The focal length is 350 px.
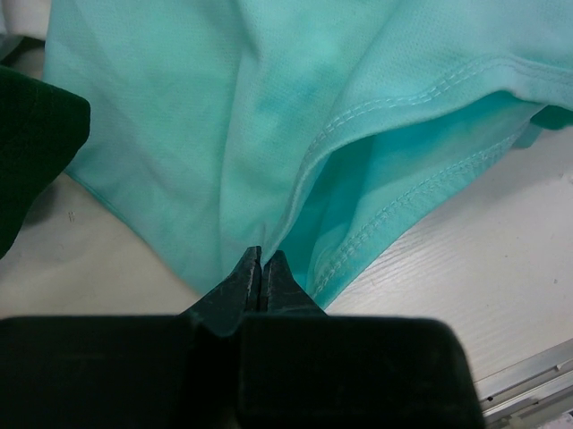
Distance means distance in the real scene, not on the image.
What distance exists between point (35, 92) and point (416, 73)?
13.2 cm

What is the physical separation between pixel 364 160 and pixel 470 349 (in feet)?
0.52

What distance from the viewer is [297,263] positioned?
0.566 feet

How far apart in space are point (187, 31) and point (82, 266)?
15.1cm

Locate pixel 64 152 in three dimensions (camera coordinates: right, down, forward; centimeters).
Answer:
(-8.4, -2.6, 13.6)

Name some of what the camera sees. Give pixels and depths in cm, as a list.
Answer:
- t-shirt (269,117): 16.2 cm

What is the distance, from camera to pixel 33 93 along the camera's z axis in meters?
0.12

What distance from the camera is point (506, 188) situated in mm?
225

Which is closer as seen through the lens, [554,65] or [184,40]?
[554,65]

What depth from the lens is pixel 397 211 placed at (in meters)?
0.15

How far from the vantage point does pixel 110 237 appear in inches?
8.49

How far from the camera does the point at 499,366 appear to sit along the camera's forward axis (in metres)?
0.23

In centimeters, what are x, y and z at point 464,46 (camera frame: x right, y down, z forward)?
(6.7, -6.3, 12.7)

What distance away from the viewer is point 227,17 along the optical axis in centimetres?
16.6

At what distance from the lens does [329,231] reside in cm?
16.4

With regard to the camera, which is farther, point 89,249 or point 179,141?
point 89,249

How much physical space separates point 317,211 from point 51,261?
0.17 meters

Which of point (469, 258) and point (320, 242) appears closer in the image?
point (320, 242)
